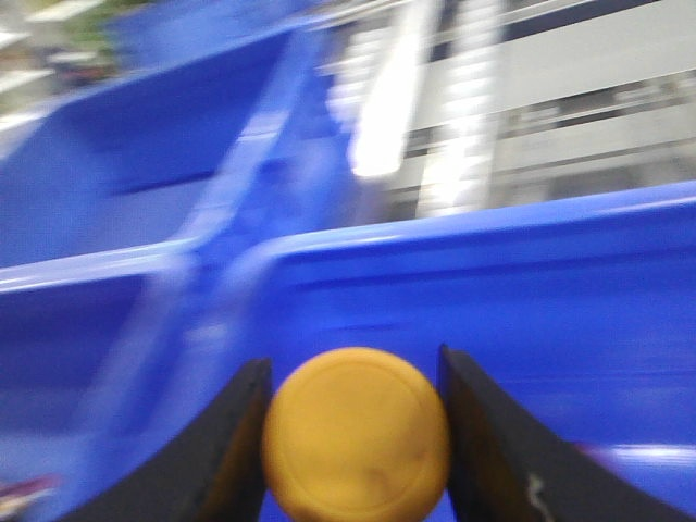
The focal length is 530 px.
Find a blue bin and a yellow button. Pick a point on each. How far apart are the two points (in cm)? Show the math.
Blue bin: pixel (209, 157), depth ≈ 71.5 cm
Yellow button: pixel (356, 434), depth ≈ 10.0 cm
Offset across the image ≈ 24.9 cm
Depth offset = 71.5 − 10.0 = 61.5 cm
Straight-line distance = √(offset across the image² + depth offset²) = √(24.9² + 61.5²) = 66.3 cm
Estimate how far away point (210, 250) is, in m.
0.373
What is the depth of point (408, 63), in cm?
72.9
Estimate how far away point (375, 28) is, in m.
0.872
